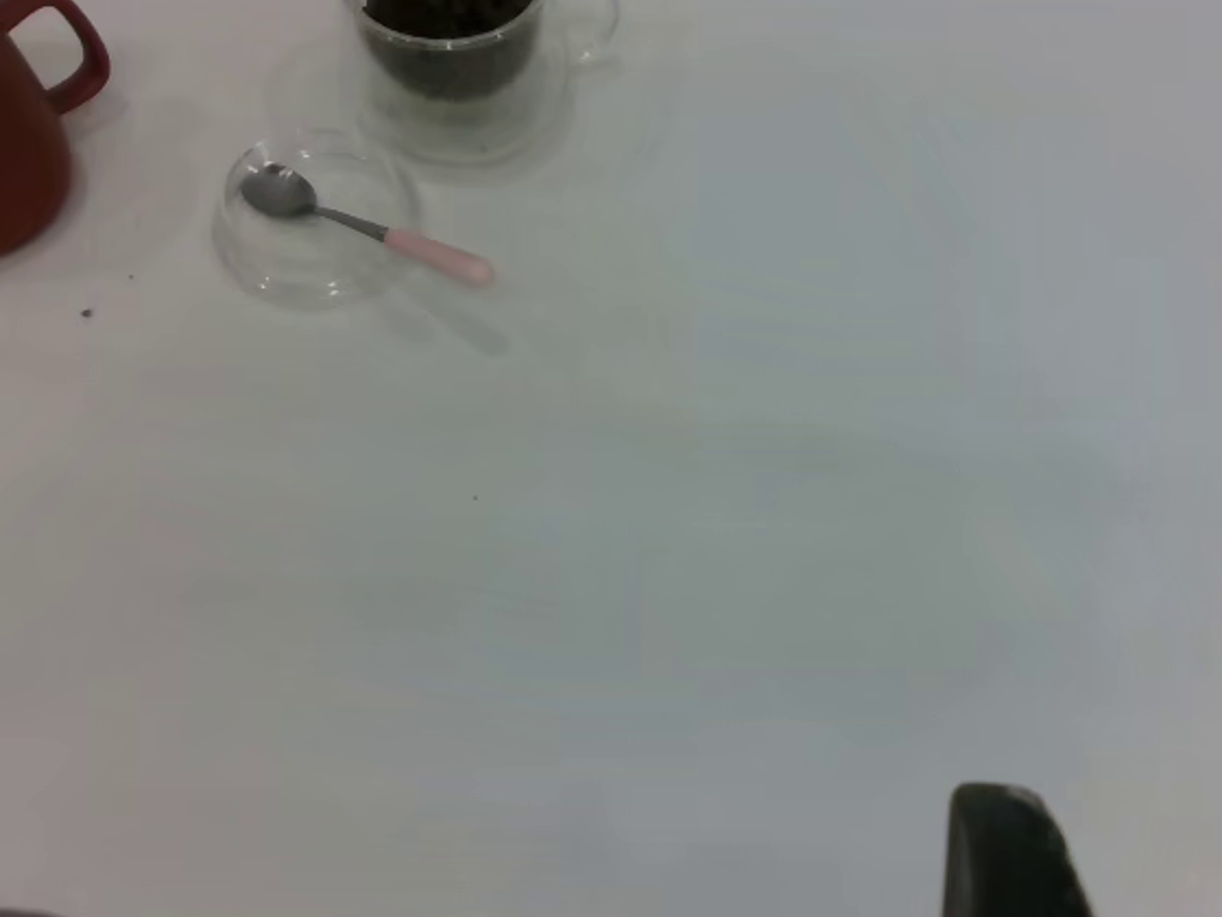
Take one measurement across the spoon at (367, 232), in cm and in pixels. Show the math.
Real size ~ 11.3 cm
Endpoints: (246, 177), (480, 285)
Apparent size = sqrt((480 - 246)**2 + (285 - 177)**2) = 258 px
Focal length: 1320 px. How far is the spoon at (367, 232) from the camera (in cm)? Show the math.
Distance = focal length * real size / apparent size = 1320 * 11.3 / 258 = 57.8 cm
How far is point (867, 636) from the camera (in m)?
0.501
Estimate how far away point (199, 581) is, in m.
0.496
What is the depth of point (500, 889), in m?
0.449
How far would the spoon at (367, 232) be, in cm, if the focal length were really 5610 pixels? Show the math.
Distance = focal length * real size / apparent size = 5610 * 11.3 / 258 = 245.7 cm
